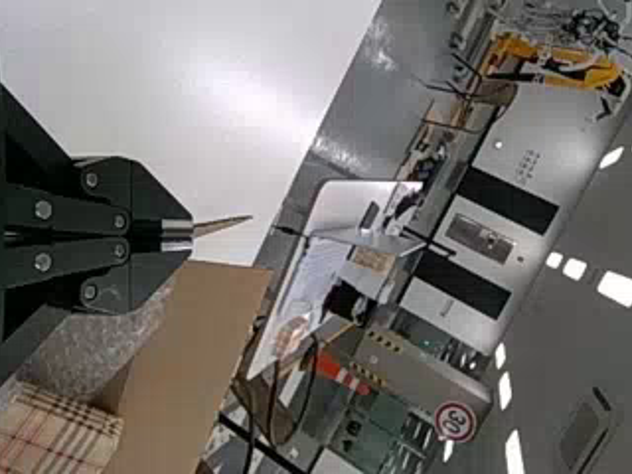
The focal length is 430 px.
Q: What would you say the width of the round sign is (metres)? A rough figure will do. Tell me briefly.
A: 0.4 meters
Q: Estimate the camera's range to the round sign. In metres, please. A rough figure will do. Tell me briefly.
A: That's 4.7 meters.
